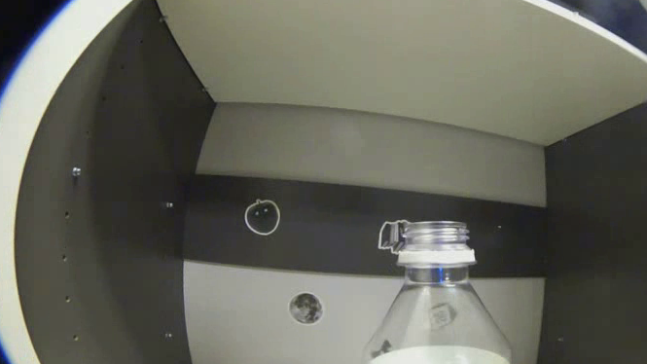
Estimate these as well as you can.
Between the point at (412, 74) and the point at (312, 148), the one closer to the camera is the point at (412, 74).
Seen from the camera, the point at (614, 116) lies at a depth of 24.6 centimeters.
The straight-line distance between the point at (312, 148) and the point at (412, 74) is 15.8 centimeters.
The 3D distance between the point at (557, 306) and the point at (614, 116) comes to 30.4 centimeters.
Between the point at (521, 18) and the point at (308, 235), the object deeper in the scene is the point at (308, 235).
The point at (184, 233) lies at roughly 37.0 centimeters from the camera.
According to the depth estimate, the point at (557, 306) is 29.5 centimeters from the camera.
